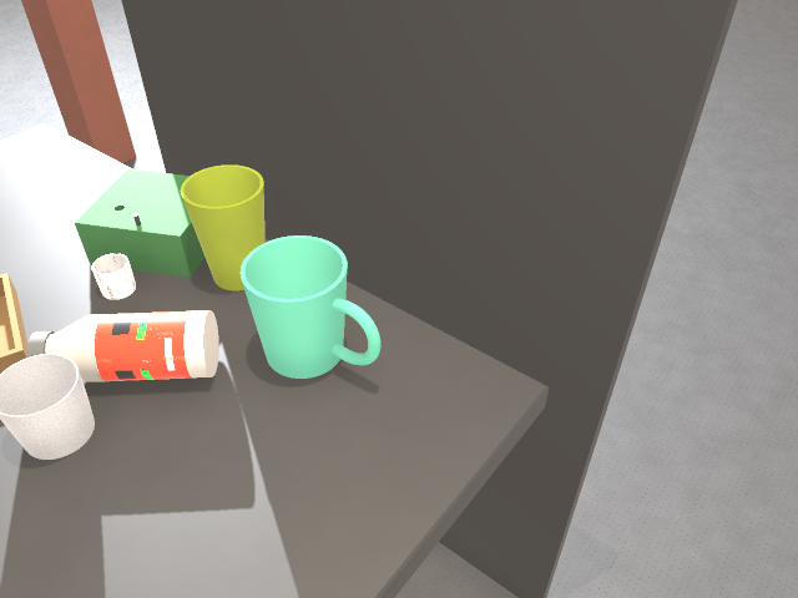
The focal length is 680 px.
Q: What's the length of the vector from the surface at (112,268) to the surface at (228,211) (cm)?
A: 15.5 cm.
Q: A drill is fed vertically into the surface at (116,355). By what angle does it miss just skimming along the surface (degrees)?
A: 31 deg.
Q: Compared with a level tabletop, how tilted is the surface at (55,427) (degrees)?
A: 86 deg.
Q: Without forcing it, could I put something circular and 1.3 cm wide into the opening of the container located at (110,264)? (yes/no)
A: Yes.
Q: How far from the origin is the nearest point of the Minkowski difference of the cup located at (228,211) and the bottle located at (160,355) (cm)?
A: 6.8 cm.
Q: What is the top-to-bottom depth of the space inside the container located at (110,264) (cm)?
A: 2.9 cm.
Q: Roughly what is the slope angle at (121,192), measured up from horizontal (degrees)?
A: 0 deg.
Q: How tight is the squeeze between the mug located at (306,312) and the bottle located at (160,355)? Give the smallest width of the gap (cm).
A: 3.5 cm.
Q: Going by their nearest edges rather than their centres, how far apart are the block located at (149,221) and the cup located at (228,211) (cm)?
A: 1.4 cm.
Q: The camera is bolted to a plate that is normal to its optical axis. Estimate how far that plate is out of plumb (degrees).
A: 41 deg.
